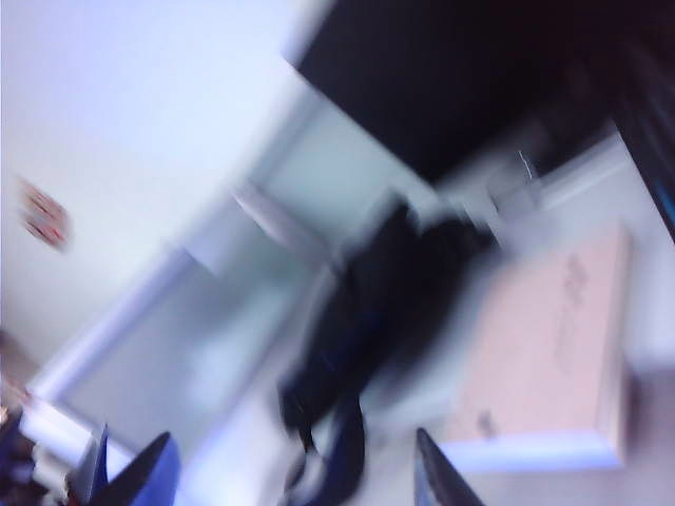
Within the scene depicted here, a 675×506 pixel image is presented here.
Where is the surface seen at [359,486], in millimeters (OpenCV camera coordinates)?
(20, 303, 620)

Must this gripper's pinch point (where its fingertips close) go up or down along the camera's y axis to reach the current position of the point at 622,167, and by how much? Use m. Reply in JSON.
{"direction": "up", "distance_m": 0.132}

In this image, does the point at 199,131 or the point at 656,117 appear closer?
the point at 656,117

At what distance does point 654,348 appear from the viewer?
0.344 m

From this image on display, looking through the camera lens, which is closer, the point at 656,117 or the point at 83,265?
the point at 656,117

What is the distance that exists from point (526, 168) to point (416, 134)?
7.12 inches

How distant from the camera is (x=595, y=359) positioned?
0.353m

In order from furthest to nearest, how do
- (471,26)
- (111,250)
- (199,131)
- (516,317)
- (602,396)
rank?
(111,250)
(199,131)
(471,26)
(516,317)
(602,396)

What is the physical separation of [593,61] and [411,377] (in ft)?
1.405

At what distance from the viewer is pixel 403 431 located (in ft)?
1.987

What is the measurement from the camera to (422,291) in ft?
2.083

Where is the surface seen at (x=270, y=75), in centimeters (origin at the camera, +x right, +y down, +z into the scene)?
(-15.6, -37.7, 102.9)

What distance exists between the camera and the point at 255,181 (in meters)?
1.109

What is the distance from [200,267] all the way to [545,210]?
0.712 m

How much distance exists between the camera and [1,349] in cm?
357.1

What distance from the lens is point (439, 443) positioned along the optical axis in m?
0.443

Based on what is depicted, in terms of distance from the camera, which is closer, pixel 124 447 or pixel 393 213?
pixel 393 213

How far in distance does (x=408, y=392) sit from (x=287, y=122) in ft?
1.933

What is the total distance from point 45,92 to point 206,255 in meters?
0.821

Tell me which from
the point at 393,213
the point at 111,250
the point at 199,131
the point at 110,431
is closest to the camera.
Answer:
the point at 393,213

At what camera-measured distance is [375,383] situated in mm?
635

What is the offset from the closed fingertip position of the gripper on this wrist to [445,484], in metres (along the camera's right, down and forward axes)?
(0.026, 0.002, -0.015)

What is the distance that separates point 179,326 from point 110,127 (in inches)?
28.55

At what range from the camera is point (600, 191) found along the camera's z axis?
545mm

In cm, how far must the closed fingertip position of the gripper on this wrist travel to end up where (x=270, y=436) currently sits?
86.4

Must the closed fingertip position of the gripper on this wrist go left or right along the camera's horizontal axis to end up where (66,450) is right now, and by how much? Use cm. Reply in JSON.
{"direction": "left", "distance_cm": 43.2}

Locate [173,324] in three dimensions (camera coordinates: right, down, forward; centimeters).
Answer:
(-34.2, 14.6, 96.7)
